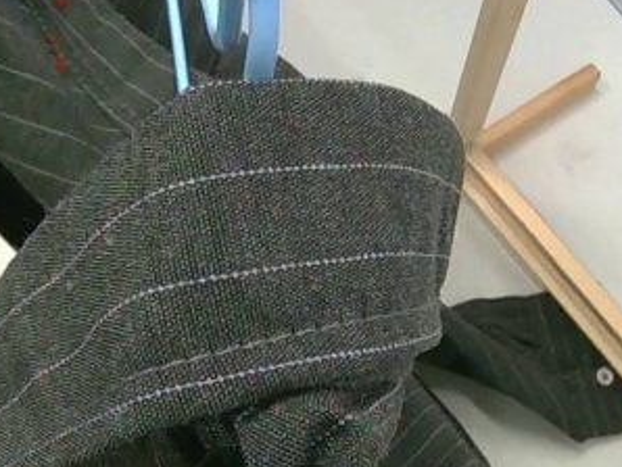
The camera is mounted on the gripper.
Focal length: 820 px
Work out how far point (303, 184) is from the camera's viewpoint.
A) 53 mm B) 359 mm C) 189 mm D) 100 mm
Answer: D
how far away is point (395, 276) from the camera in this shot
A) 30 mm B) 104 mm C) 56 mm D) 195 mm
Answer: B
How far is point (589, 440) from where the picture was taken?
A) 859 mm B) 535 mm
Answer: B
